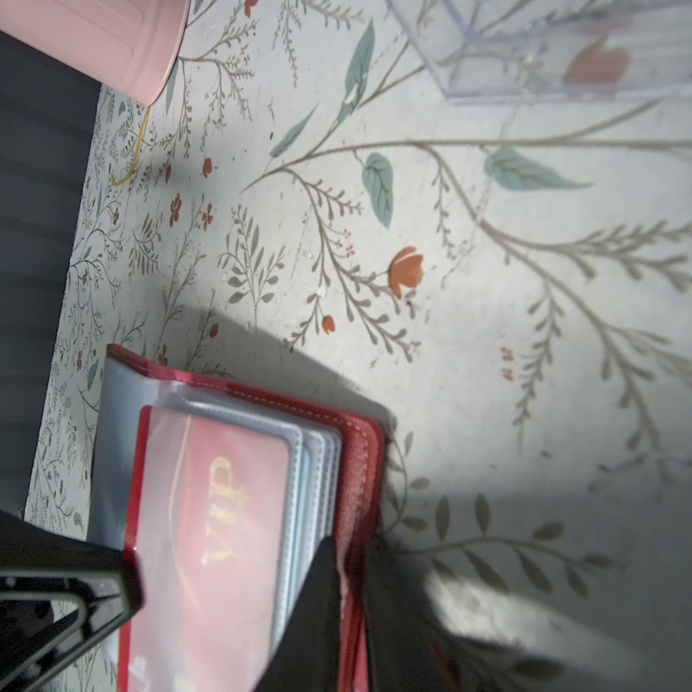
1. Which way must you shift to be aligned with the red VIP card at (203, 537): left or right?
left
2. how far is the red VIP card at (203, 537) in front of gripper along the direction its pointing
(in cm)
0.8
